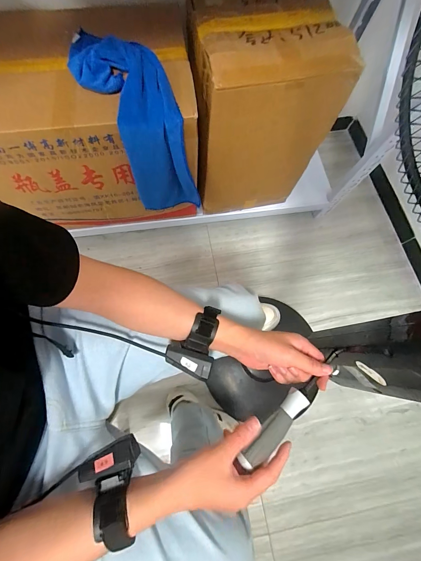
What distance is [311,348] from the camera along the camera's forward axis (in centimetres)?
41.0

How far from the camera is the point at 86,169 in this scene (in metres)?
0.636

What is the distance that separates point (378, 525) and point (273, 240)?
3.165ft

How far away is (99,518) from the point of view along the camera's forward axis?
1.043ft

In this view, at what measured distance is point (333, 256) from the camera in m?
1.160

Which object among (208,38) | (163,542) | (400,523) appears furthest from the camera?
(400,523)

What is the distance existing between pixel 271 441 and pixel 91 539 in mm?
222

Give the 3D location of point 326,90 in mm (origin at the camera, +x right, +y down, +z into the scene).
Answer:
(238, -398, 527)

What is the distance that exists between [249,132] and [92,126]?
357mm

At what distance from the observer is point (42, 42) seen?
62.6 centimetres

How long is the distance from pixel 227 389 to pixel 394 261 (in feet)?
2.889

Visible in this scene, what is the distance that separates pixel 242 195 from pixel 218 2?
48.2 cm

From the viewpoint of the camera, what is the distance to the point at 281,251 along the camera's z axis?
1131 mm

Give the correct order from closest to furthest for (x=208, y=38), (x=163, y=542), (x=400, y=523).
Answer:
(x=163, y=542) → (x=208, y=38) → (x=400, y=523)

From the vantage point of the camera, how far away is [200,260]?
3.657 feet

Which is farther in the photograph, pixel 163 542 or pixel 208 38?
pixel 208 38

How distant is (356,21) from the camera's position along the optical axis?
2.466 ft

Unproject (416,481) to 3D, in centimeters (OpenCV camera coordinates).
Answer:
(66.0, 63.2, 99.1)

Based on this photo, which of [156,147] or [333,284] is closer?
[156,147]

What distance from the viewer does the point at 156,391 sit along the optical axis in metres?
0.967

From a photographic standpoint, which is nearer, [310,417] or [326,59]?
[326,59]

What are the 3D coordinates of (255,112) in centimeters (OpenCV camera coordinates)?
(9.9, -37.7, 56.2)

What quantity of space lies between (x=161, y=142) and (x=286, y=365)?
503 mm
